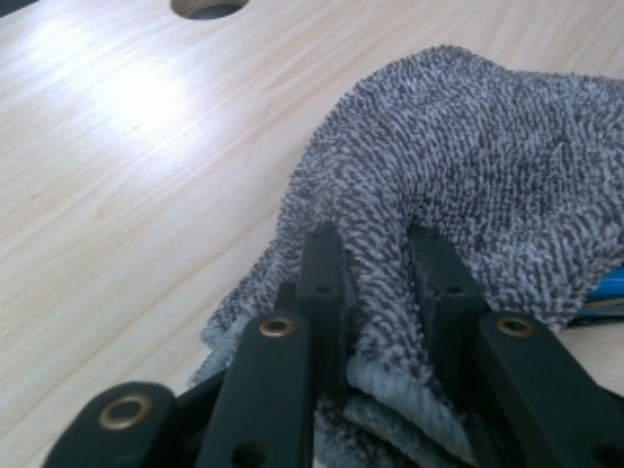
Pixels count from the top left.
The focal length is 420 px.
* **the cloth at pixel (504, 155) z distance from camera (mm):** 115
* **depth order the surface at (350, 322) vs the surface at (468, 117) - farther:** surface at (468, 117)
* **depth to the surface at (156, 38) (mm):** 242
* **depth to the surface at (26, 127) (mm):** 208
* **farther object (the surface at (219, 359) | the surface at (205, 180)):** surface at (205, 180)
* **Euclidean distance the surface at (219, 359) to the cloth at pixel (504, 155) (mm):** 92
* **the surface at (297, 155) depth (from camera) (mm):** 188
